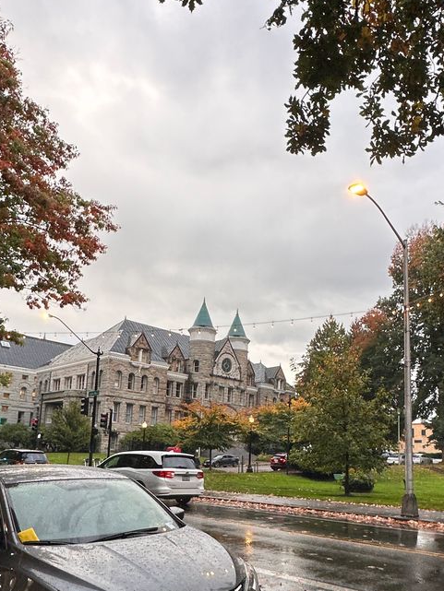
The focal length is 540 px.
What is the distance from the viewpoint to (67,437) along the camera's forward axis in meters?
48.9

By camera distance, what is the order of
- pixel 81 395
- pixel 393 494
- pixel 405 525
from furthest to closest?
pixel 81 395 → pixel 393 494 → pixel 405 525

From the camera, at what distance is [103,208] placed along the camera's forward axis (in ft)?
64.7

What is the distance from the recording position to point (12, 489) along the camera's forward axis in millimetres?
4727

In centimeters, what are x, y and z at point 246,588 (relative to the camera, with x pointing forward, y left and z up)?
(378, -19, -224)

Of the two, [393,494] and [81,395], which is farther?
[81,395]

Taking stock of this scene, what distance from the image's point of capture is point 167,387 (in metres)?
69.6

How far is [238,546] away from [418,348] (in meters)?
46.9

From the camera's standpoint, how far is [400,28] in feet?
22.2

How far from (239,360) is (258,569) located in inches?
2761

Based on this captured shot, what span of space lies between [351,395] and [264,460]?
34.7 meters

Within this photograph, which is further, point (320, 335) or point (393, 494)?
point (320, 335)

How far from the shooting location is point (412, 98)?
710 cm

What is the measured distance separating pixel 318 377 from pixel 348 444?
3.58 meters

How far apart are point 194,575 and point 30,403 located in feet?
244

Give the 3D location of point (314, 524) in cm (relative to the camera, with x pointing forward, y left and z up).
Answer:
(1442, -264, -658)

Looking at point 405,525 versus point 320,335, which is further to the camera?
point 320,335

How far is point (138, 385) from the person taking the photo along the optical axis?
66.0 m

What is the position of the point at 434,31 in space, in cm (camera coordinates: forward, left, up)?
(679, -248, 295)

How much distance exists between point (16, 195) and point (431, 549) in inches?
593

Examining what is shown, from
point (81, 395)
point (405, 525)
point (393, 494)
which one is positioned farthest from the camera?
point (81, 395)

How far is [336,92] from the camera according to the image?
6631mm

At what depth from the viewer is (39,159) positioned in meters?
17.9
